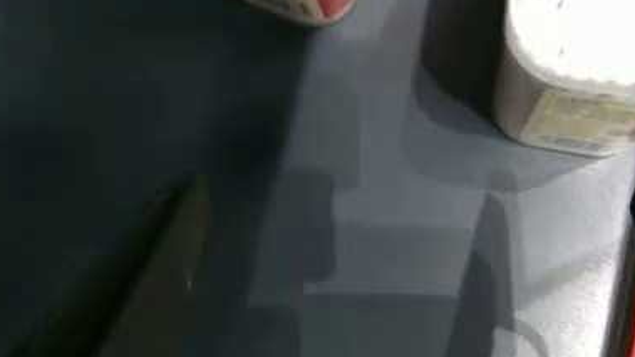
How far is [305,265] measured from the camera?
0.704 ft

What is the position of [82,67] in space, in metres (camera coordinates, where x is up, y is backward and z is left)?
(0.047, -0.252, 0.099)

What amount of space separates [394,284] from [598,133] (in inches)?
3.54

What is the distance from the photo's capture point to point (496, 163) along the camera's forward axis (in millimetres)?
203

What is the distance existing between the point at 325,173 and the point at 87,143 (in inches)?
4.08

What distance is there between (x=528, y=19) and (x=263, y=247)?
0.434 ft

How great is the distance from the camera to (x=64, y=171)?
245 mm

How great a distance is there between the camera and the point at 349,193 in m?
0.215

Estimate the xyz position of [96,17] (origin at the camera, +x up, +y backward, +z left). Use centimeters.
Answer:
(6.9, -25.5, 9.4)

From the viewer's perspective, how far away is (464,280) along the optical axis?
0.199 meters

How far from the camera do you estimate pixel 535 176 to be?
0.654 feet

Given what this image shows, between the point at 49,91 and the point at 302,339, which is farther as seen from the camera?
the point at 49,91

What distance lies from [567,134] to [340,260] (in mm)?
94

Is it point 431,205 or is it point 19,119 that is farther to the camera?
point 19,119

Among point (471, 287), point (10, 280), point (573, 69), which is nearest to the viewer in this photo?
point (573, 69)

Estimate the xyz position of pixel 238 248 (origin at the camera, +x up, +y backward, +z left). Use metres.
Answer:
(-0.028, -0.222, 0.030)

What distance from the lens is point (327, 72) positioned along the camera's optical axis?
22.5 cm

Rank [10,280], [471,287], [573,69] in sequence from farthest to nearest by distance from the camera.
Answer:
[10,280] → [471,287] → [573,69]

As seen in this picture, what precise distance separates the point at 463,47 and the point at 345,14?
0.161ft

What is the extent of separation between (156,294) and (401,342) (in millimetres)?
125

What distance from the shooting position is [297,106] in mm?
226

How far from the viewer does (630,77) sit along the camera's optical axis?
0.125m

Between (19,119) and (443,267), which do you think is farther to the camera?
(19,119)
